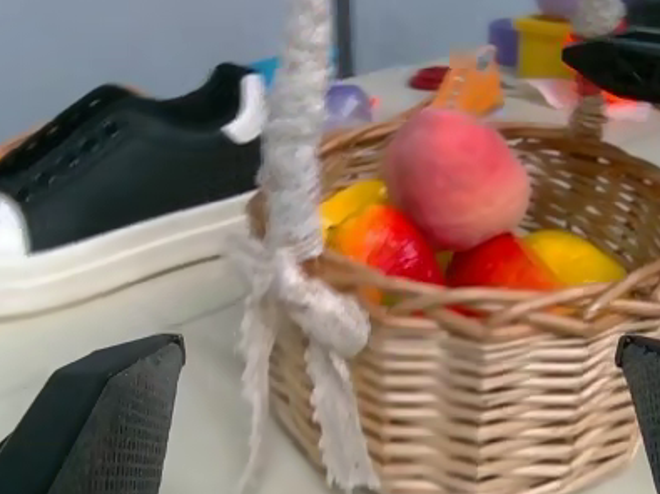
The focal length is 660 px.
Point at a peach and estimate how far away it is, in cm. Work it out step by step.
Pixel: (455, 176)
Edges: (405, 126), (506, 230)
Span in the image = √((506 - 405)² + (230 - 126)²) = 145 px
Physical span ≈ 6.4 cm
Distance from the camera = focal length · physical span / span in the image = 660 · 6.4 / 145 = 29.1 cm
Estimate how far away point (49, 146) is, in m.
0.403
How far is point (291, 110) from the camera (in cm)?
20.0
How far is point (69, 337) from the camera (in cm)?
37.1
